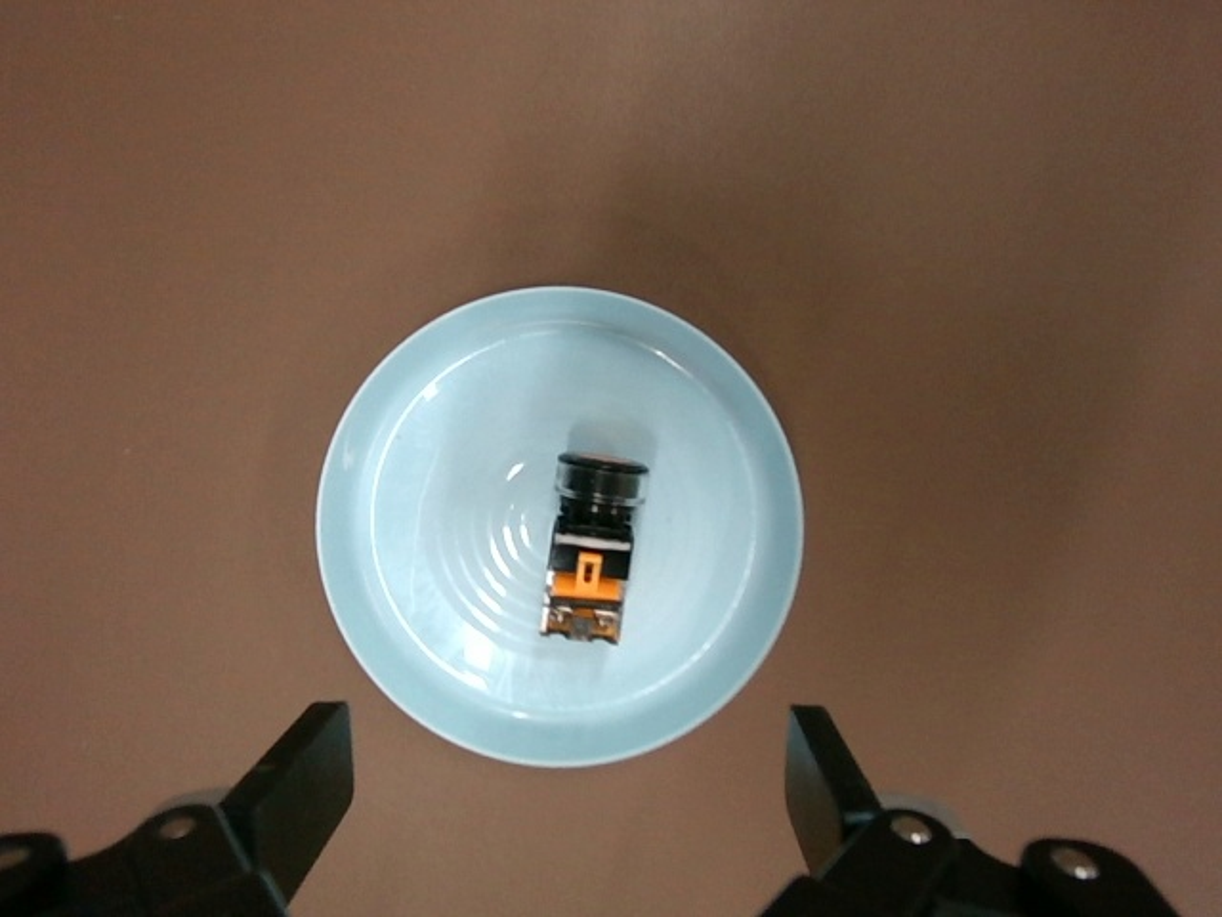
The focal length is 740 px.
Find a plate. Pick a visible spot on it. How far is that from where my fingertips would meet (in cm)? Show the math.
Where the fingertips would meet: at (570, 746), depth ≈ 16.4 cm
Plate: at (411, 574), depth ≈ 29.5 cm
Forward = object depth - fingertip depth = 29.5 - 16.4 = 13.1 cm
Right of the fingertips ≈ -7.2 cm
Down from the fingertips ≈ -1.9 cm
Straight-line distance = √(forward² + right² + down²) = √(13.1² + (-7.2)² + (-1.9)²) = 15.1 cm
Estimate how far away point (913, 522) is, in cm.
30.6
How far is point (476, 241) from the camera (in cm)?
29.0
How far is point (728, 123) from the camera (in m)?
0.288
